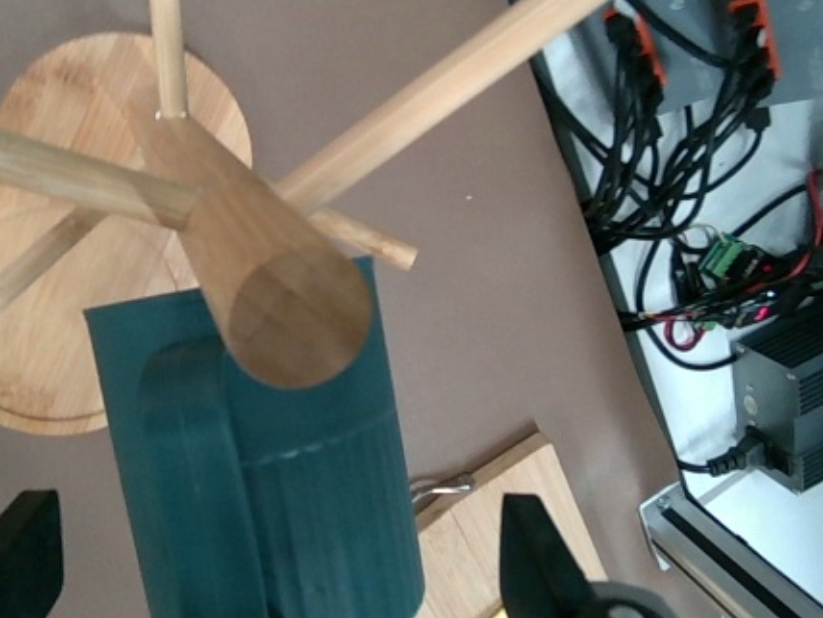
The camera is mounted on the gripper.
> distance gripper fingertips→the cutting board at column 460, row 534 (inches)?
15.2 inches
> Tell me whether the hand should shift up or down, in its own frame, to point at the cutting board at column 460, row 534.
down
